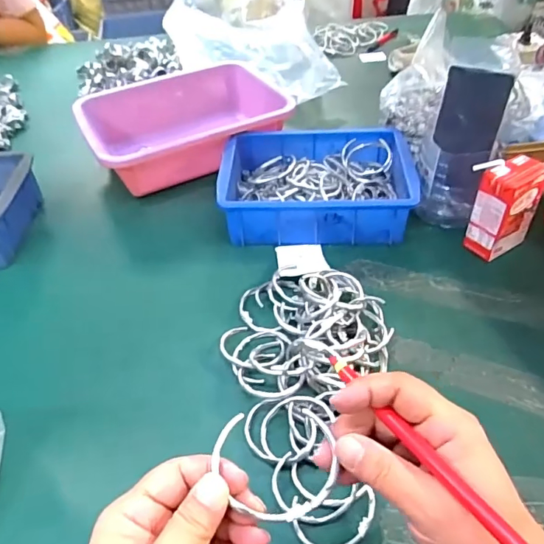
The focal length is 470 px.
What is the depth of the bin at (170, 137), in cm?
76.0
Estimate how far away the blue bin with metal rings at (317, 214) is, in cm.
63.6
